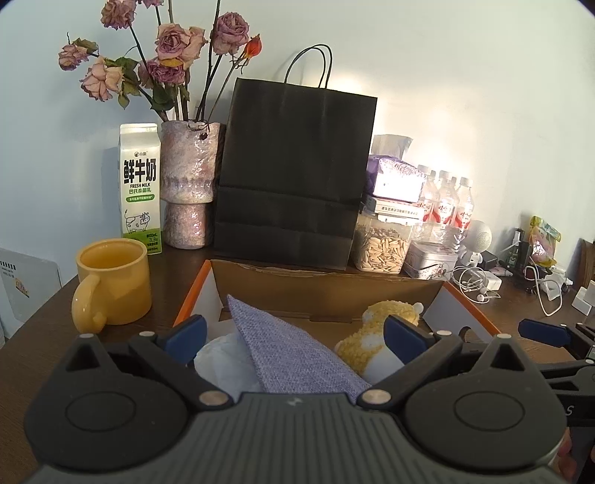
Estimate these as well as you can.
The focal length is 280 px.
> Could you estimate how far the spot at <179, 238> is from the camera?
The spot at <179, 238> sits about 49.8cm away.
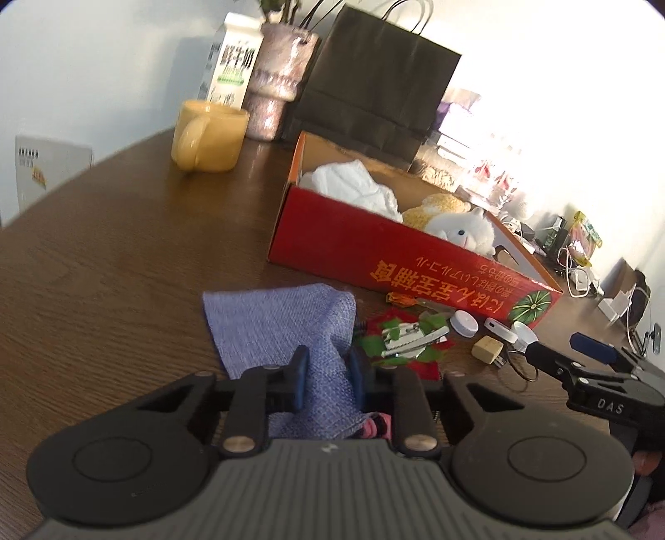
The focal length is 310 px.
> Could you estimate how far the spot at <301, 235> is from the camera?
The spot at <301, 235> sits about 23.7cm away.
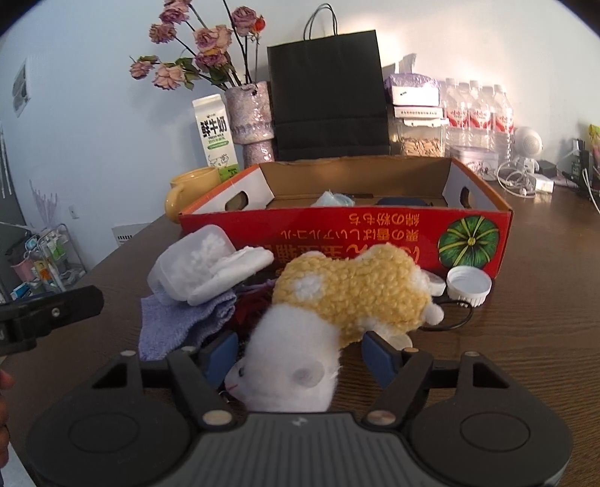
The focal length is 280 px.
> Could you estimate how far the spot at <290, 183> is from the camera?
The spot at <290, 183> sits about 45.9cm away.
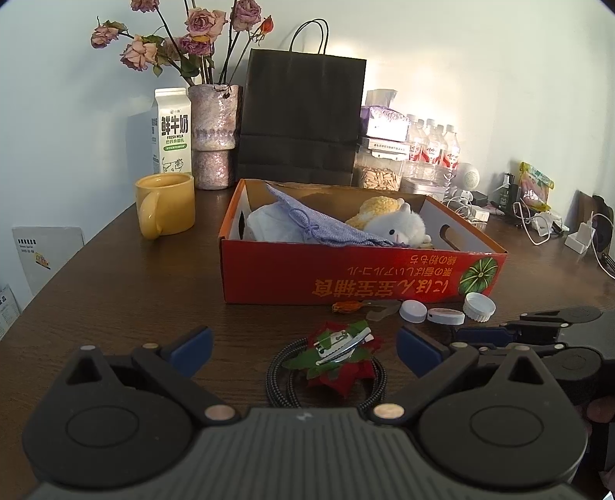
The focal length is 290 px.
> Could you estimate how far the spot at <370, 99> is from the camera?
The spot at <370, 99> sits about 62.6cm away.
